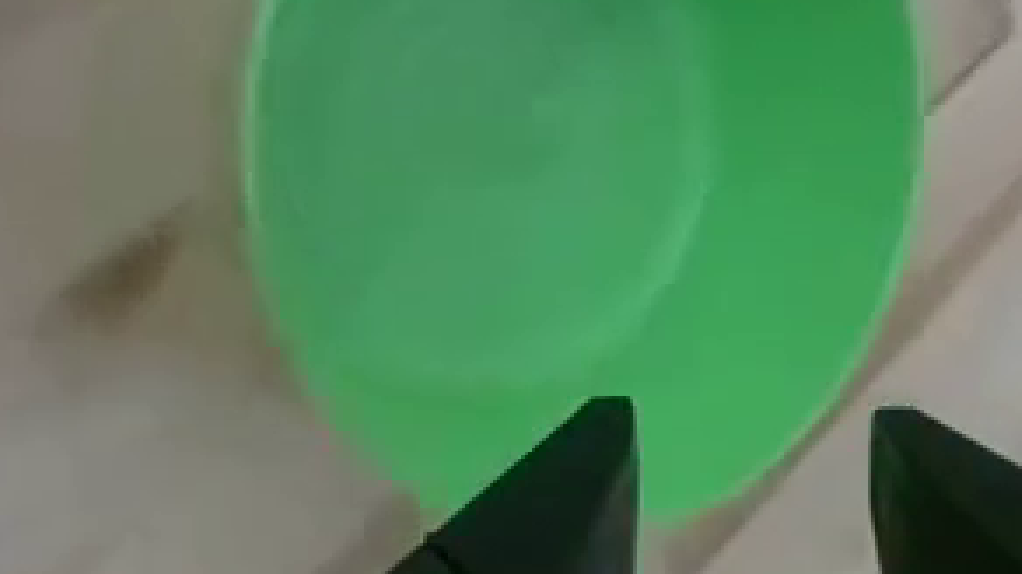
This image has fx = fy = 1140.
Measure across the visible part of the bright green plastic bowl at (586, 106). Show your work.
True size ≈ 11.6 cm
Opposite edges: (246, 113), (918, 113)
Size in pixels = 918 - 246 = 672 px
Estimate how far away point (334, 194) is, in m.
0.191
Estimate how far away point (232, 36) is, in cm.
17.9
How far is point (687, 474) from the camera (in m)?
0.192
